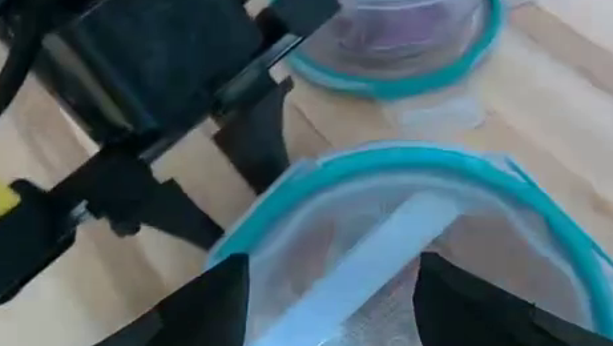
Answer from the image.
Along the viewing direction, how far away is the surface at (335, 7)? I'd say 17.9 cm.
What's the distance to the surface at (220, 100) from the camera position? It's 15.8 cm away.
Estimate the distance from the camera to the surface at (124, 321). Roughly 22.3 cm.
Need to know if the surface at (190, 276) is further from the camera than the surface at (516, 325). Yes.
